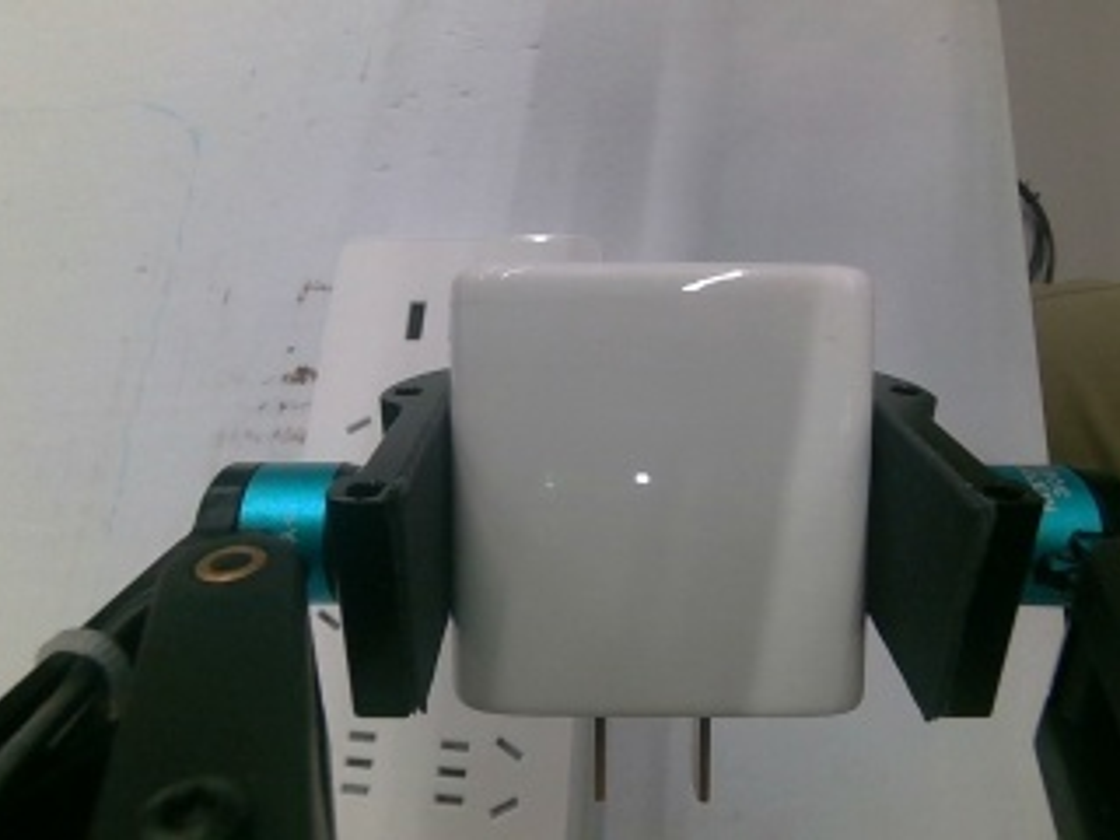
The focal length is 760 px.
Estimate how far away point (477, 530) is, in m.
0.08
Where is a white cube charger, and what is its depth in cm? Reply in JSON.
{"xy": [659, 383], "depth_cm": 7.4}
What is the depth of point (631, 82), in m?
0.28
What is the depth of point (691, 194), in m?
0.27
